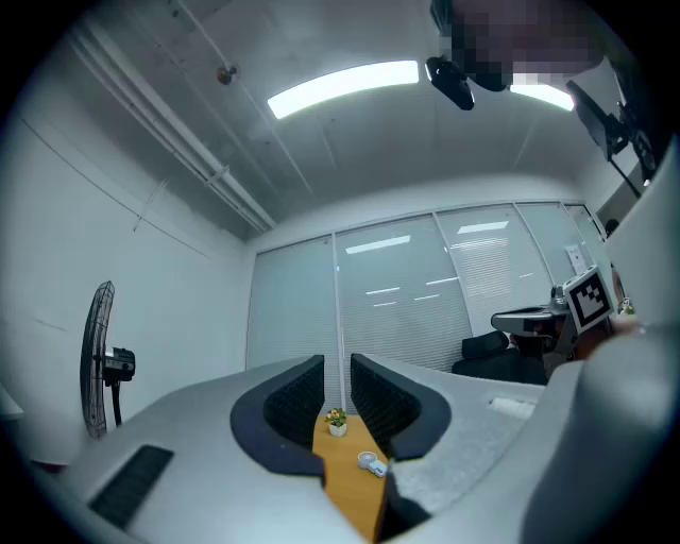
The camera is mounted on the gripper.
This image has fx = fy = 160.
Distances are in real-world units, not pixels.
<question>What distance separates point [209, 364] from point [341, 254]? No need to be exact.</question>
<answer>1.8 m</answer>
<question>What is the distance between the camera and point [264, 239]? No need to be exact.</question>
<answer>2.1 m</answer>
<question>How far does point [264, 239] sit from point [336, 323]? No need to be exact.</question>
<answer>1.6 m</answer>
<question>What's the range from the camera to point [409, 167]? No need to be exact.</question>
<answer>1.9 m</answer>
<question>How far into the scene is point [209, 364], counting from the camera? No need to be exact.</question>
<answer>1.2 m</answer>
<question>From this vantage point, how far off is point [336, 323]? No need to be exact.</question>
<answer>1.4 m</answer>
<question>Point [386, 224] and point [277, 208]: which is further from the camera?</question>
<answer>Point [277, 208]</answer>
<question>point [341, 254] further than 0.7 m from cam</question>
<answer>Yep</answer>
